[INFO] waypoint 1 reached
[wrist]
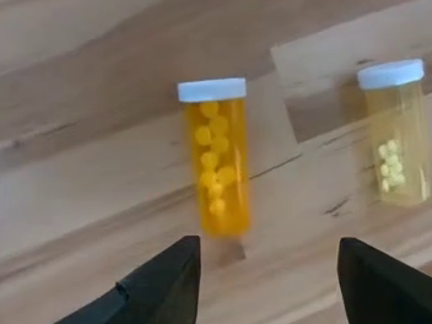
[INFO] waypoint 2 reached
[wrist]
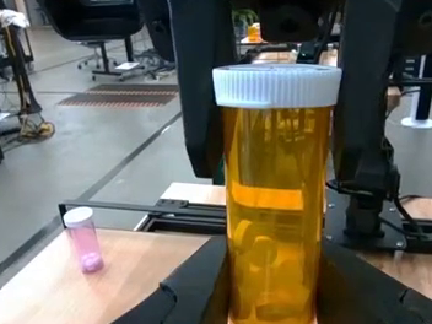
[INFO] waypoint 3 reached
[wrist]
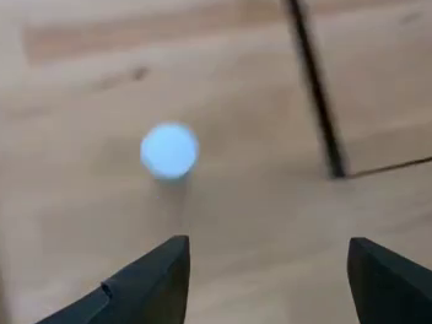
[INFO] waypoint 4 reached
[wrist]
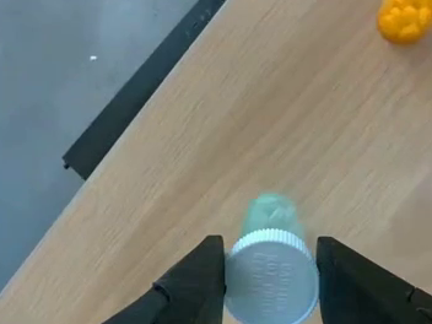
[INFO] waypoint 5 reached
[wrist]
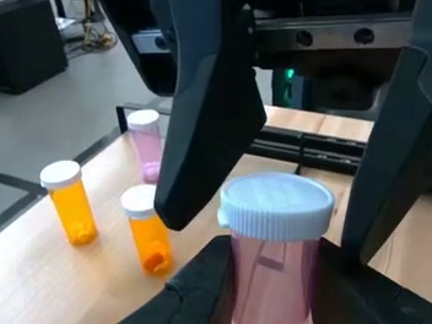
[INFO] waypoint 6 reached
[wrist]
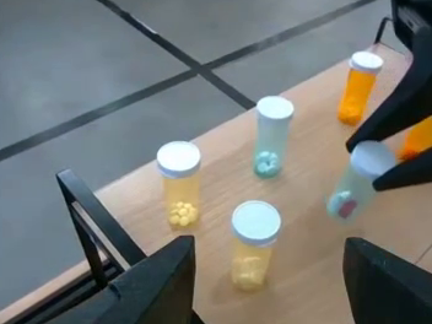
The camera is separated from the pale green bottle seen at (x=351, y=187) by 10 inches.
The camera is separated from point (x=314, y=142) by 14 inches.
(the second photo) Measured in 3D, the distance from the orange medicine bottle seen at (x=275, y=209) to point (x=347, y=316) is 1 inch.
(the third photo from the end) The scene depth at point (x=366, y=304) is 3 inches.
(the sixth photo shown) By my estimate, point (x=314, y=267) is 10 inches from the camera.
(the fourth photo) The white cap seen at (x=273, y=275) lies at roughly 4 inches from the camera.
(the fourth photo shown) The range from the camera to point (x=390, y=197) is 6 inches.
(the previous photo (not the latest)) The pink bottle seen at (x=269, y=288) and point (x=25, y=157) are 99 inches apart.
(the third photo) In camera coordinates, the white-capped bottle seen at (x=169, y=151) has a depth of 8 inches.
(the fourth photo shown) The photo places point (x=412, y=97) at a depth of 6 inches.
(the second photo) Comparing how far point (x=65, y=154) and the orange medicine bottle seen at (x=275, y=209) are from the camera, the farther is point (x=65, y=154).
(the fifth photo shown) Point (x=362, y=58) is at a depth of 6 inches.
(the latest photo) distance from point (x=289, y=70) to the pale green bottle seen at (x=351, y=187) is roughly 83 inches
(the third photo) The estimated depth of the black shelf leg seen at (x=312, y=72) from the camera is 11 inches.
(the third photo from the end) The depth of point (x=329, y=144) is 7 inches.
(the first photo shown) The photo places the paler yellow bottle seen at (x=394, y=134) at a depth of 7 inches.
